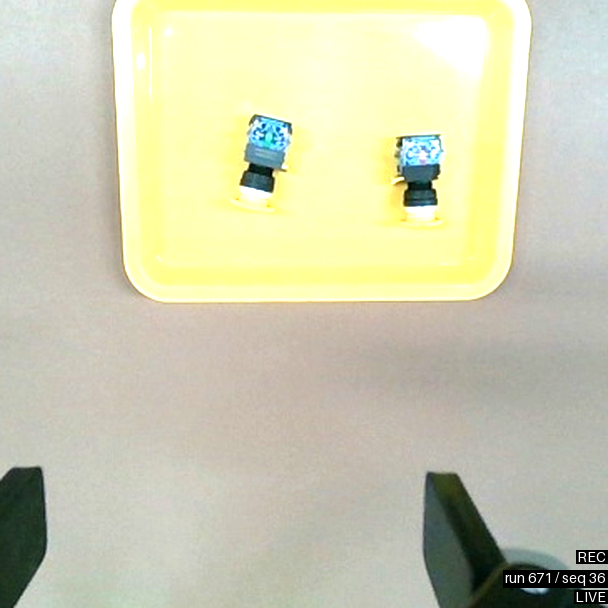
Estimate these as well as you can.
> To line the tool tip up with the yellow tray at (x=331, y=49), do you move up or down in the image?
up
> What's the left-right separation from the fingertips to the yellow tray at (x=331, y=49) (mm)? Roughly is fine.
55 millimetres right
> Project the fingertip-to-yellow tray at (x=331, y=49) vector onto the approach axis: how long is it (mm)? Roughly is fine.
402 millimetres
